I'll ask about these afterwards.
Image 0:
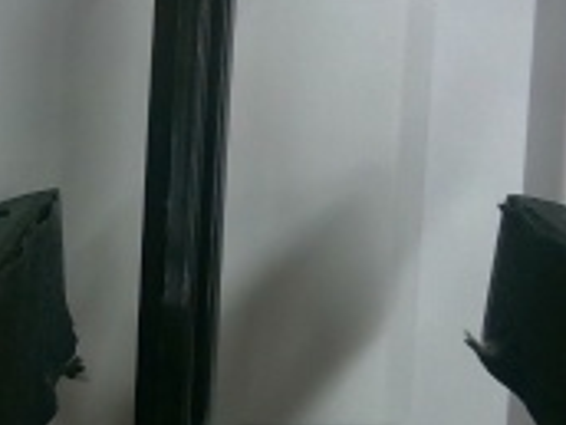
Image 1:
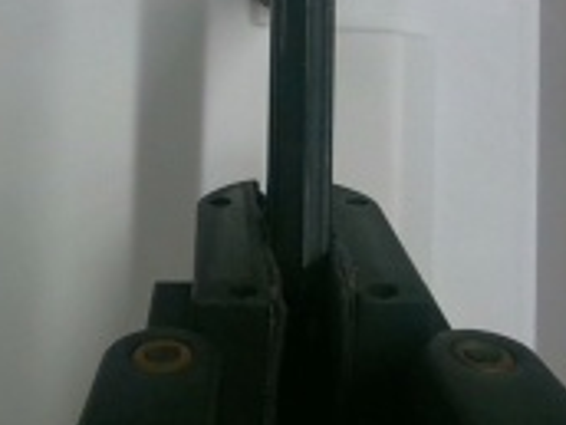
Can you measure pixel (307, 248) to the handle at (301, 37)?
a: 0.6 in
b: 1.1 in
b
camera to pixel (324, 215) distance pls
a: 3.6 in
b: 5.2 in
a
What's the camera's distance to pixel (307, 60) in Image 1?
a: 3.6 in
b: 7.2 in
a
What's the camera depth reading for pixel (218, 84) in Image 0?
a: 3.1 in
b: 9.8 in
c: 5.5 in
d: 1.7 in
a
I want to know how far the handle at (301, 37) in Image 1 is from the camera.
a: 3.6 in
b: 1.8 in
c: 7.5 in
a
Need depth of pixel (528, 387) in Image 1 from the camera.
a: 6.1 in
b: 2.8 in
b
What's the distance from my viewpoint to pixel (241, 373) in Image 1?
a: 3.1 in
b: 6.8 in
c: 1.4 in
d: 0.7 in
a
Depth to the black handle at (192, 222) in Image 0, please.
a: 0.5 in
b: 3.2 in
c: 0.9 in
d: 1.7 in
b
